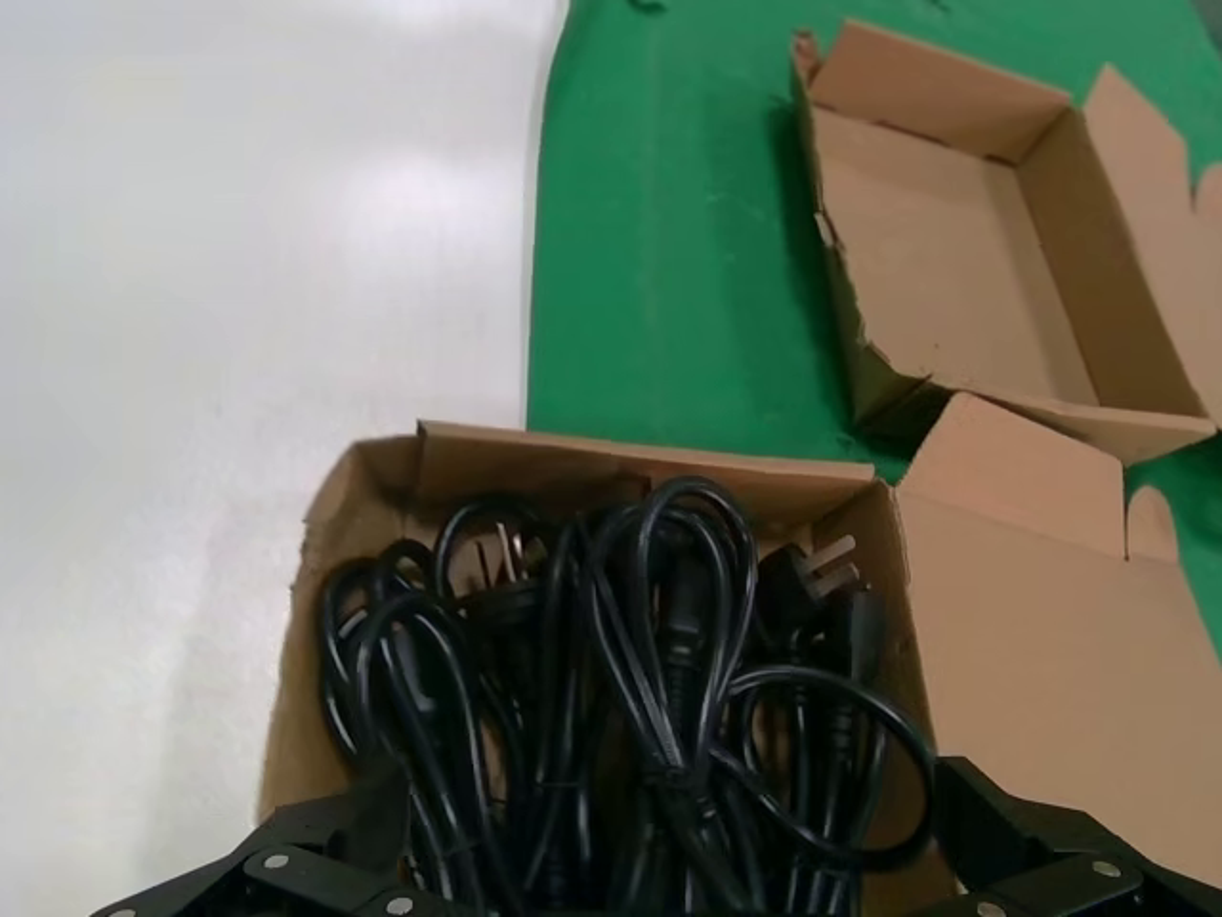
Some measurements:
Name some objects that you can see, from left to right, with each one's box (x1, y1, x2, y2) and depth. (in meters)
- brown cardboard box: [262, 395, 1222, 883]; 0.317 m
- black power cable: [319, 478, 934, 917]; 0.211 m
- brown cardboard box: [792, 23, 1222, 462]; 0.487 m

